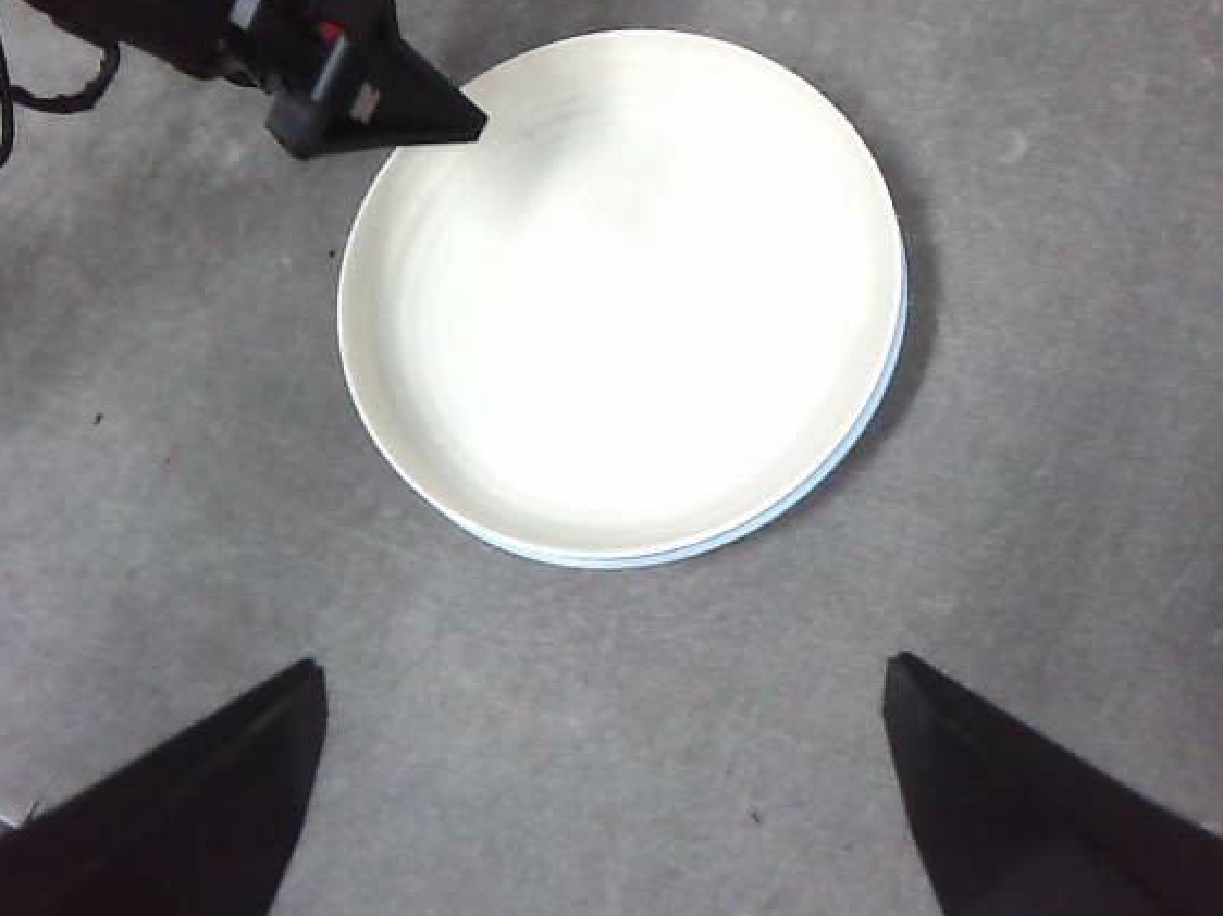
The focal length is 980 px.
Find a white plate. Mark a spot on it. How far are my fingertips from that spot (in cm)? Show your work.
Where the fingertips would meet: at (612, 689), depth ≈ 12.3 cm
White plate: at (621, 286), depth ≈ 37.8 cm
Forward = object depth − fingertip depth = 37.8 − 12.3 = 25.5 cm
Right of the fingertips ≈ 0.5 cm
Down from the fingertips ≈ -9.5 cm
Total distance = √(forward² + right² + down²) = √(25.5² + 0.5² + (-9.5)²) = 27.2 cm
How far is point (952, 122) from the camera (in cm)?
37.9
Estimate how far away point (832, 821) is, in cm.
30.5
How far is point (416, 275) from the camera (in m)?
0.395
